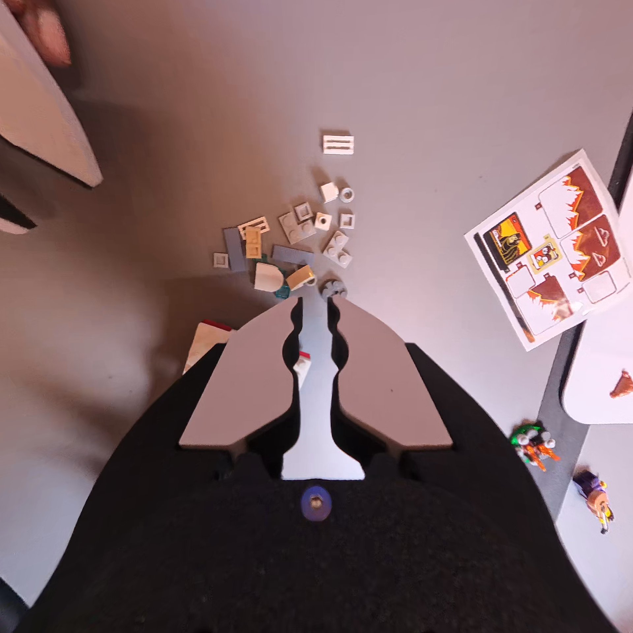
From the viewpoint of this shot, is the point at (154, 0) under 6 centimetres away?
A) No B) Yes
A)
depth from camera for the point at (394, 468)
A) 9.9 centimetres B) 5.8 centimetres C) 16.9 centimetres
B)
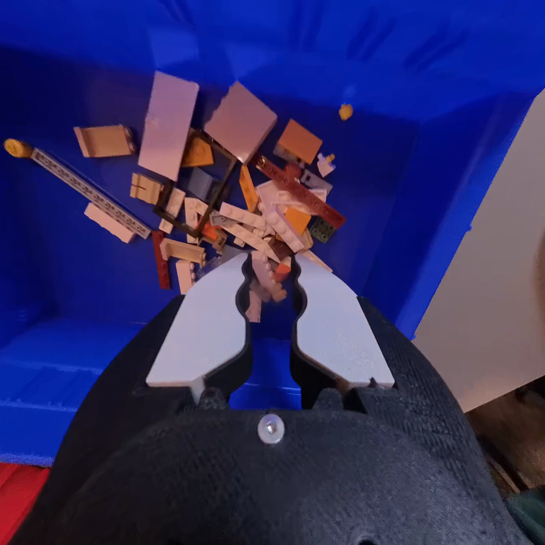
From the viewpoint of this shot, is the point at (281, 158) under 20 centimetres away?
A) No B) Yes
B)
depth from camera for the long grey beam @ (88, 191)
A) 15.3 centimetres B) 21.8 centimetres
A)
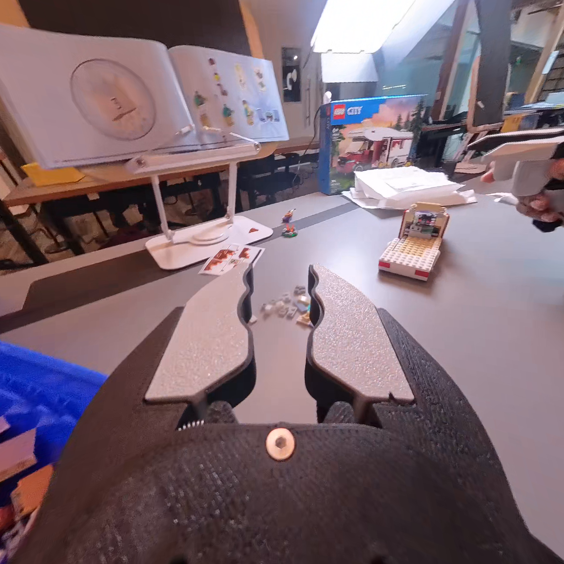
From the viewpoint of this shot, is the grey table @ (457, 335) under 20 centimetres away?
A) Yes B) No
B)
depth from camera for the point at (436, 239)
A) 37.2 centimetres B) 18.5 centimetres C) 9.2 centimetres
A)
